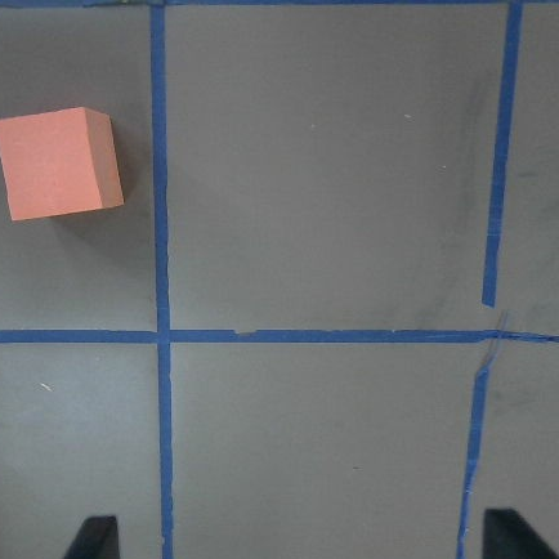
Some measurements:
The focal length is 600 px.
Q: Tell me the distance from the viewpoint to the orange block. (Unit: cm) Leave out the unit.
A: 37.0
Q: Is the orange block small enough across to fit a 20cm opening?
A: yep
